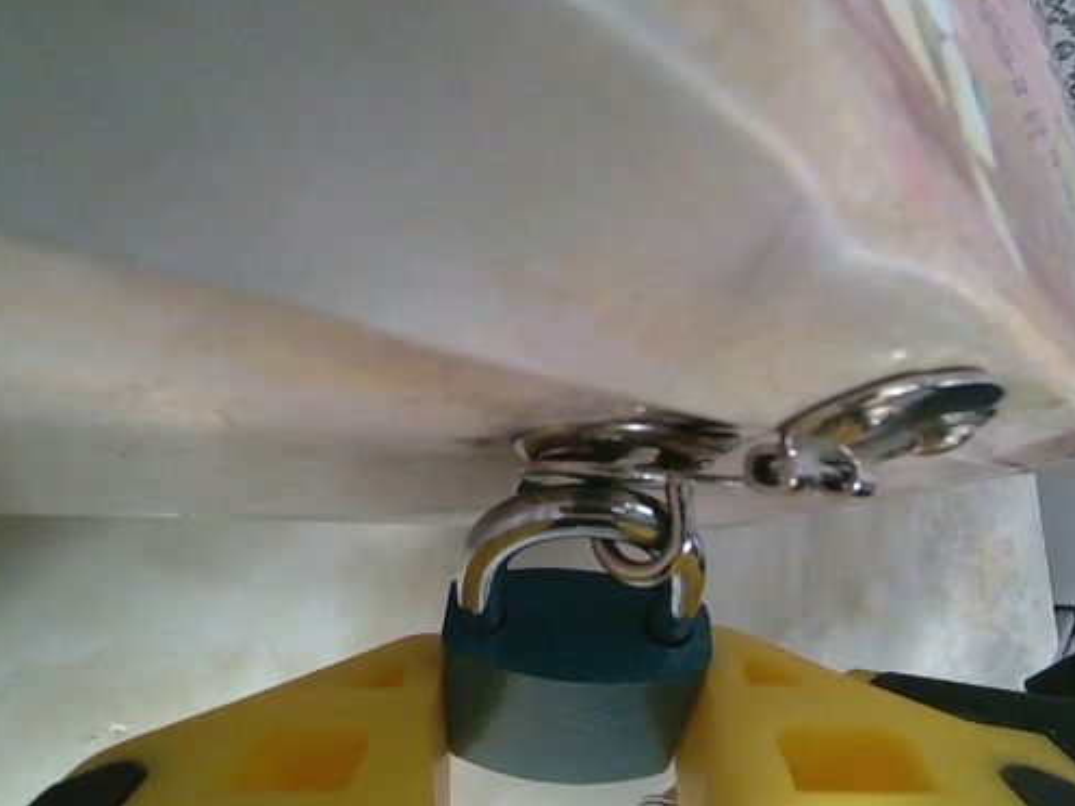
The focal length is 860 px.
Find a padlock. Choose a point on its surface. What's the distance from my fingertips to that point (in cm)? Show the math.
Where the fingertips would meet: pixel (569, 675), depth: about 9.4 cm
Padlock: pixel (573, 670), depth: about 7.6 cm
Forward = object depth - fingertip depth = 7.6 - 9.4 = -1.8 cm
Right of the fingertips: about 0.0 cm
Down from the fingertips: about -0.7 cm
Distance = sqrt(forward^2 + right^2 + down^2) = sqrt((-1.8)^2 + 0.0^2 + (-0.7)^2) = 1.9 cm
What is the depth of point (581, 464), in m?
0.07
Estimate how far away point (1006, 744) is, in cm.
6.7
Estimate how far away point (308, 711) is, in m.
0.07
